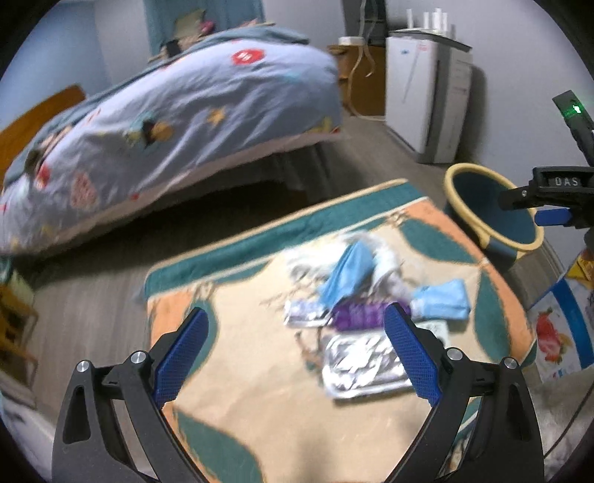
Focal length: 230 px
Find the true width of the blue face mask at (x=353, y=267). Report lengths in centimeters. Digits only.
3.8
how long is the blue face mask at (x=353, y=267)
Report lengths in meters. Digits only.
0.086
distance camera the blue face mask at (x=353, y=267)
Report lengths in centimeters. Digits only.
26.0
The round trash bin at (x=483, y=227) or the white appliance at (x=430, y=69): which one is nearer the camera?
round trash bin
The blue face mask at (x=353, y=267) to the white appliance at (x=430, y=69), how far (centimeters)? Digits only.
85.6
